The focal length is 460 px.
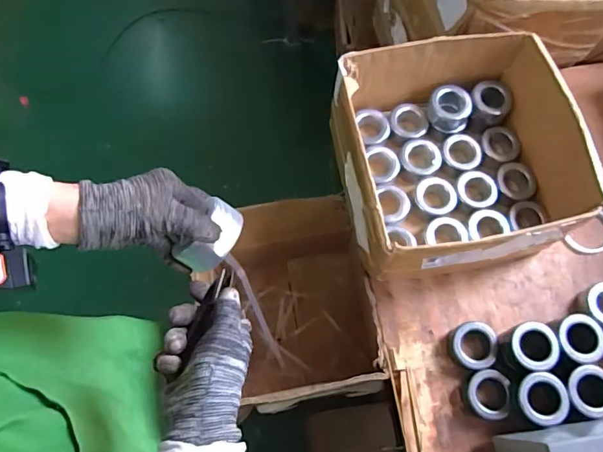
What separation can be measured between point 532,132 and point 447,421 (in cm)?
47.6

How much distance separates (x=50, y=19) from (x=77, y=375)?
5.667 ft

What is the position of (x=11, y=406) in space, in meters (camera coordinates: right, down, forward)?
(-0.236, 0.147, 0.390)

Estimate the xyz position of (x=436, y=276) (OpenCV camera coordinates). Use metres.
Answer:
(0.220, 0.082, 0.734)

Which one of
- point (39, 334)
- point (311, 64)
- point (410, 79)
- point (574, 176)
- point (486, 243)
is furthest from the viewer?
point (311, 64)

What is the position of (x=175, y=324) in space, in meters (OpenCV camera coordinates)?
(-0.109, 0.086, 0.407)

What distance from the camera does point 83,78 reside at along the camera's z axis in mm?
1836

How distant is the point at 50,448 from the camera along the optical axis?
0.389 metres

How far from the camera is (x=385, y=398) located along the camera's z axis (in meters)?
1.205

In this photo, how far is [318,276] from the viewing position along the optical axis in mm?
1035

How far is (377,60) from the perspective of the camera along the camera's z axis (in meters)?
0.707

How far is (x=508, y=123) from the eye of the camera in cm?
77.3

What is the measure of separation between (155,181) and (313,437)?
101.3cm

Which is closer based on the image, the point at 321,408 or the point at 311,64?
the point at 321,408

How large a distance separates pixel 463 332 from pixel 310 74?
4.136ft

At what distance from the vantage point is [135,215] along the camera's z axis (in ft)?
1.266

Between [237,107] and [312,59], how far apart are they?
0.350 metres

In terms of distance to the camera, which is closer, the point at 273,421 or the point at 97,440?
the point at 97,440

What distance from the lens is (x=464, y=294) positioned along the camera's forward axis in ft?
2.397

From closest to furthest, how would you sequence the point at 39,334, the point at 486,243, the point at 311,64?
the point at 39,334
the point at 486,243
the point at 311,64

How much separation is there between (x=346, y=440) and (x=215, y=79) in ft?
4.468

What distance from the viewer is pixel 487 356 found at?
0.667 meters

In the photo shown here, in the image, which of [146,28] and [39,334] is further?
[146,28]
